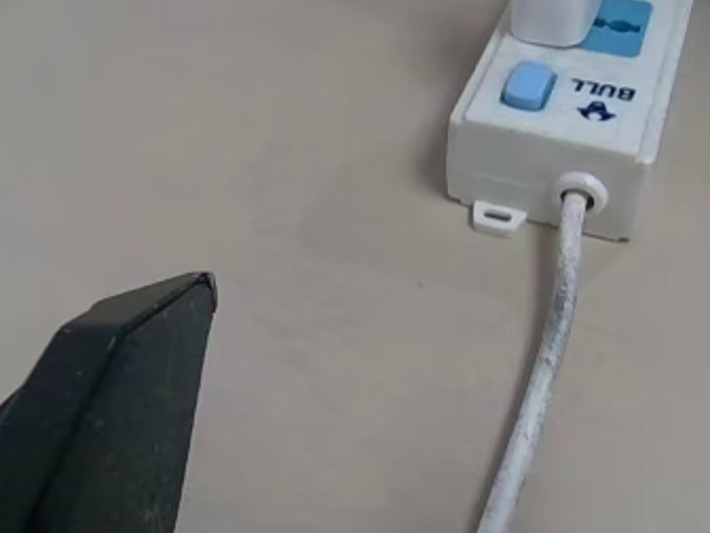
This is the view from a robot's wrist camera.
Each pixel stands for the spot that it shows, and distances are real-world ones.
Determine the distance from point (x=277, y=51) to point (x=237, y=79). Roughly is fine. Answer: About 2 centimeters.
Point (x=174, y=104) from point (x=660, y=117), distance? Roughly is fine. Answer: 15 centimeters or so.
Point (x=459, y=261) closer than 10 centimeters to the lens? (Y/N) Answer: N
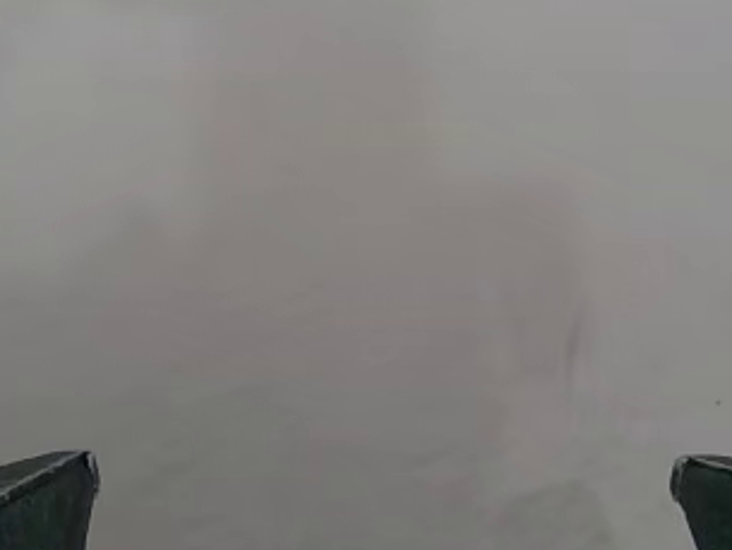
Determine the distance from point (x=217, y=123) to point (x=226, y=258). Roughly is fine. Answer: About 4 centimeters.
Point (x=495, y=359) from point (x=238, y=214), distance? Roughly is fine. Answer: 6 centimeters or so.
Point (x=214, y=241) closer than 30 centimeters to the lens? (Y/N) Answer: Y
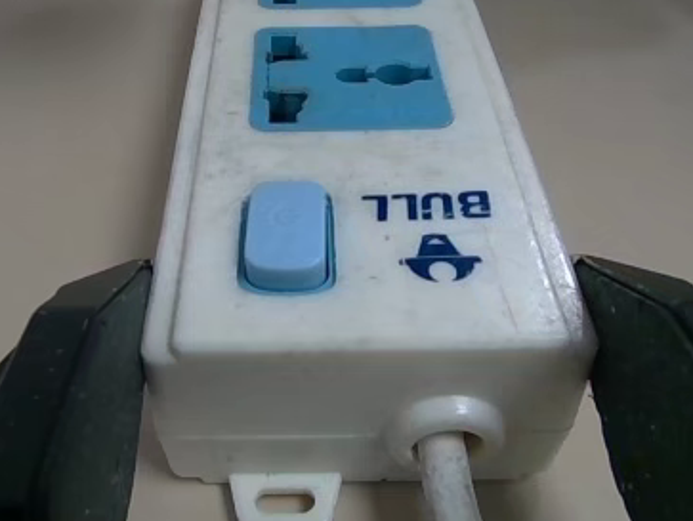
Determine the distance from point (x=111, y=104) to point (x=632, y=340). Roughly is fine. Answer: About 14 centimeters.
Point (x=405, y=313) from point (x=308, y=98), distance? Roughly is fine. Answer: 5 centimeters or so.
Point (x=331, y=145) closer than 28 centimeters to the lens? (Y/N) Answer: Y
